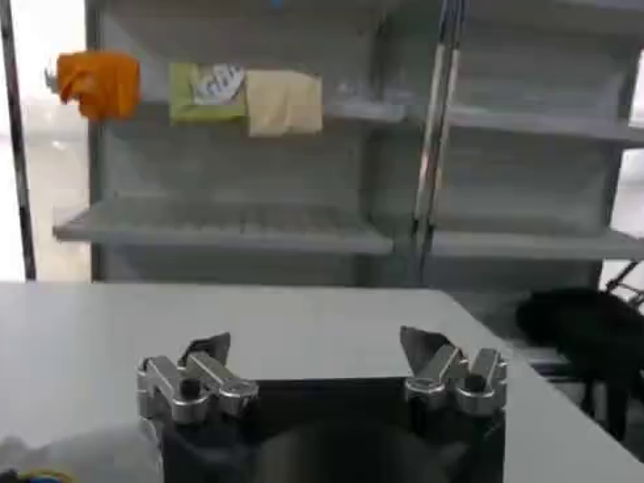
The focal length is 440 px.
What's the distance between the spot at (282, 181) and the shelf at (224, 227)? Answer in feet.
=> 1.2 feet
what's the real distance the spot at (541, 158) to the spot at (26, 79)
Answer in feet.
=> 6.2 feet
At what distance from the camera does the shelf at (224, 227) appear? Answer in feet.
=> 4.0 feet
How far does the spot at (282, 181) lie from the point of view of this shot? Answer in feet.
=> 5.0 feet
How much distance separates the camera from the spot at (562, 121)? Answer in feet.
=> 4.1 feet
